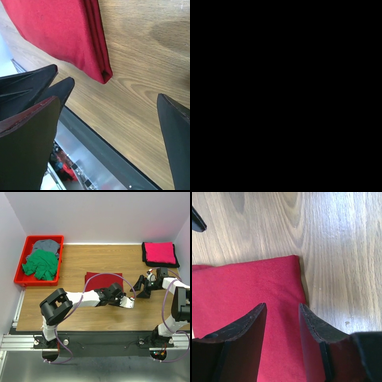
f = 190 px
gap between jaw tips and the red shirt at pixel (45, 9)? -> 14.7 cm
